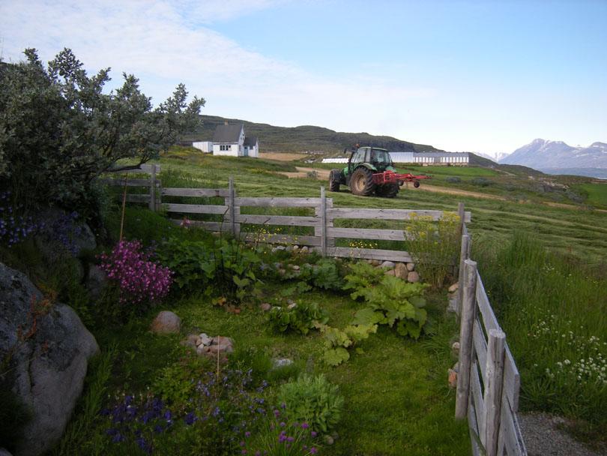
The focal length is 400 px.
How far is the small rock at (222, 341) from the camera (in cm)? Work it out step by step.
Endpoints: (212, 340), (233, 340)
Real size: about 24.5 cm
Size in the image = 233 - 212 = 21 px
Depth = focal length * real size / size in the image = 400 * 24.5 / 21 = 466.7 cm
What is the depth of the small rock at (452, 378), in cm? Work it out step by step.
Endpoints: (451, 369), (451, 388)
Real size: about 18.0 cm
Size in the image = 388 - 369 = 19 px
Depth = focal length * real size / size in the image = 400 * 18.0 / 19 = 378.9 cm
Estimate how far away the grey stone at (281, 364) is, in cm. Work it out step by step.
Endpoints: (272, 365), (293, 361)
Real size: about 21.6 cm
Size in the image = sqrt((293 - 272)^2 + (365 - 361)^2) = 21 px
Depth = focal length * real size / size in the image = 400 * 21.6 / 21 = 411.4 cm
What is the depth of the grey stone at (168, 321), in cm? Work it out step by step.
Endpoints: (150, 324), (181, 324)
Real size: about 35.9 cm
Size in the image = 181 - 150 = 31 px
Depth = focal length * real size / size in the image = 400 * 35.9 / 31 = 463.2 cm
